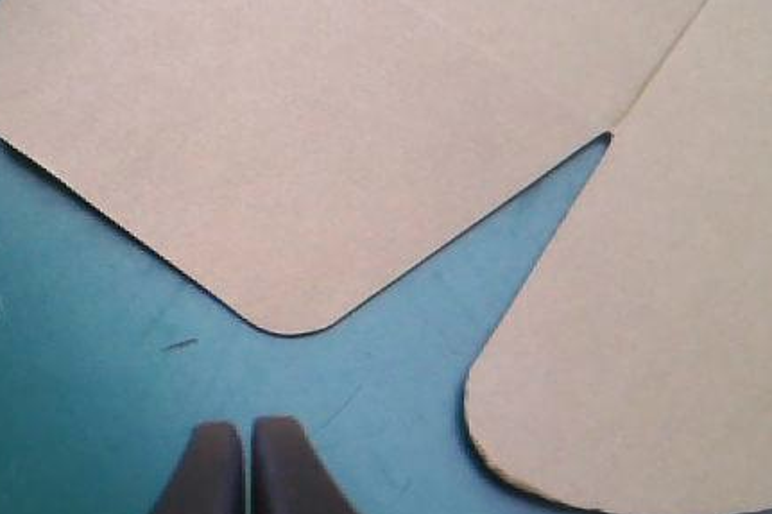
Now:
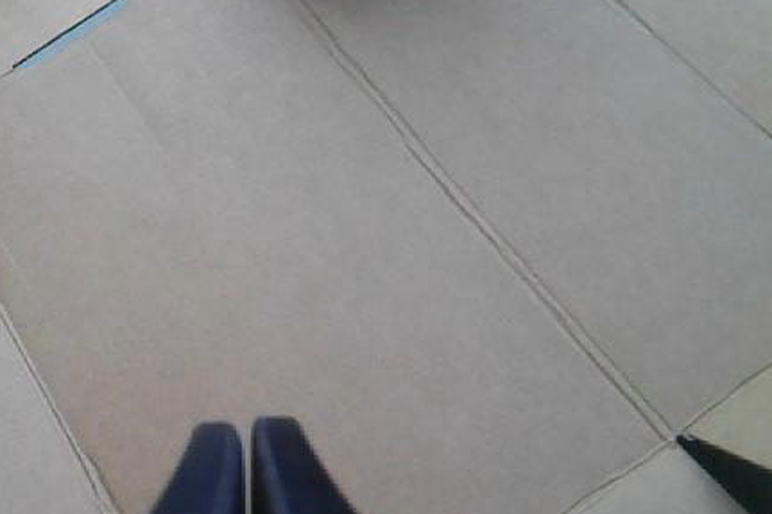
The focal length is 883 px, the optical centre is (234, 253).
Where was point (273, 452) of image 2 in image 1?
on the gripper
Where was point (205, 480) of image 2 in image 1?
on the gripper
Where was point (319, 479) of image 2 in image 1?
on the gripper
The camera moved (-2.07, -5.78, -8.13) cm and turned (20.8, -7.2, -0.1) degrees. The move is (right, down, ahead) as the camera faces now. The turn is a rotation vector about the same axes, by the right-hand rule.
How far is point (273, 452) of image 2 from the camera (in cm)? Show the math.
Same point in image 1: it moves with the camera, so can't triangulate
Depth ~ 10.7 cm
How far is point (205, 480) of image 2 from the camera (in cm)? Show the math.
Same point in image 1: it moves with the camera, so can't triangulate
Depth ~ 9.8 cm
